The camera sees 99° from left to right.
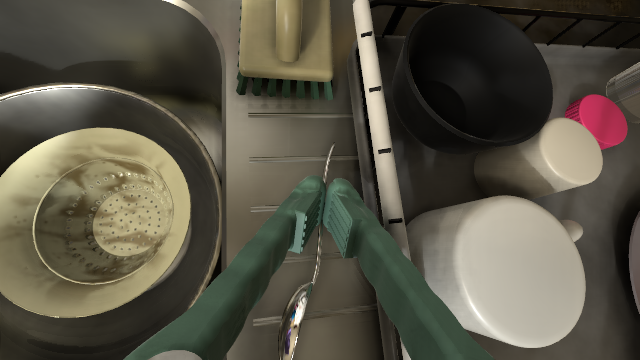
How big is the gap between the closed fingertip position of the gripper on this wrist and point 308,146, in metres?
0.061

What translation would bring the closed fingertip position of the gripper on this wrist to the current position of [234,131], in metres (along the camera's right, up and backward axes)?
(-0.070, 0.050, -0.039)

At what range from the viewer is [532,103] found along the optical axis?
201 millimetres

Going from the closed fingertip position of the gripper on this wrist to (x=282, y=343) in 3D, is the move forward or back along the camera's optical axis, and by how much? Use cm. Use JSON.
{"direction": "back", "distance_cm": 3.0}

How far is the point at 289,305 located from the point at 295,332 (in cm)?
1.5

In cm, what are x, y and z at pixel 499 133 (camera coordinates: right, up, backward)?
(13.8, 3.6, -21.1)

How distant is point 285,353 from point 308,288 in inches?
1.33

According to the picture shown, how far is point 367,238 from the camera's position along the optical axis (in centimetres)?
12.9

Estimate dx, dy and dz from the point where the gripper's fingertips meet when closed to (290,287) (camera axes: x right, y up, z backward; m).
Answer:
(-0.023, -0.063, -0.016)

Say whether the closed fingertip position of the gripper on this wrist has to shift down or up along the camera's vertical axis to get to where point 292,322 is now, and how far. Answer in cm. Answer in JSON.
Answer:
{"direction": "down", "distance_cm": 6.4}

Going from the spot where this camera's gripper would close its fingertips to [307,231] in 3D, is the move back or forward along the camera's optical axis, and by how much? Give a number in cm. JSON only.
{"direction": "back", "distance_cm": 2.9}

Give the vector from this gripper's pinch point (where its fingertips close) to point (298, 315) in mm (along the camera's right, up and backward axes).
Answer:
(-14, -60, 30)

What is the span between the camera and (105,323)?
0.969 ft

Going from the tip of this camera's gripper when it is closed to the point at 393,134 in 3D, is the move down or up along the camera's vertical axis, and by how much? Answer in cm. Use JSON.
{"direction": "up", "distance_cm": 5.1}

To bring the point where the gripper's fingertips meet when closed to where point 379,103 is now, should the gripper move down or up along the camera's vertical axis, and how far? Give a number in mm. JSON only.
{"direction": "up", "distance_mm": 60}

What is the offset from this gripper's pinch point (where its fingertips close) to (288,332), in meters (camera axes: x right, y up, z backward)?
(-0.019, -0.068, 0.031)

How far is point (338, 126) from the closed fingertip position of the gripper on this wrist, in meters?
0.080

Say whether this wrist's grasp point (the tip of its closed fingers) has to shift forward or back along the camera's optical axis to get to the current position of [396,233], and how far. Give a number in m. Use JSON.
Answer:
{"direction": "back", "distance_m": 0.023}

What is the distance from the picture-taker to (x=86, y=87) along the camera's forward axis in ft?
0.863
